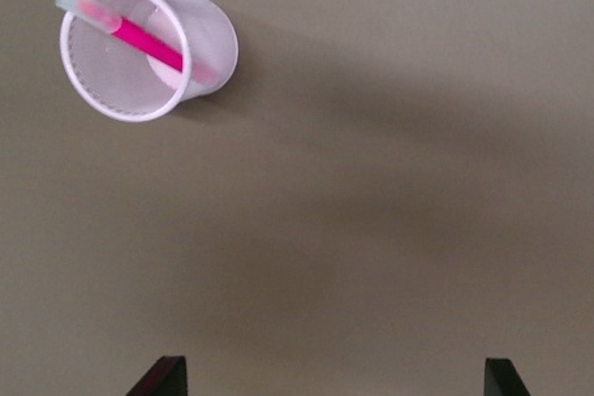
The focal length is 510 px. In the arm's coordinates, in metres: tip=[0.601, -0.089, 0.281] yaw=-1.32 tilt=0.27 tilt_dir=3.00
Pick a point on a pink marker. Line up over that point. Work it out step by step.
Pink marker: pixel (147, 42)
Spot straight below the gripper: (390, 141)
Gap right in the image ~ -0.161 m
Gap up in the image ~ 0.090 m
Image right, in the arm's axes = (cos(yaw), sin(yaw)) = (cos(-1.32), sin(-1.32)) = (0.248, -0.969)
Image up, in the arm's axes = (-sin(yaw), cos(yaw)) = (0.969, 0.248)
Move = gap right * image right + gap up * image up = -0.161 * (0.248, -0.969) + 0.090 * (0.969, 0.248) = (0.047, 0.178) m
New position = tip + move = (0.601, -0.089) + (0.047, 0.178) = (0.648, 0.089) m
Length of the move = sqrt(0.047**2 + 0.178**2) = 0.184 m
Lined up before moving (within 0.02 m)? 0.184 >= 0.02, so no
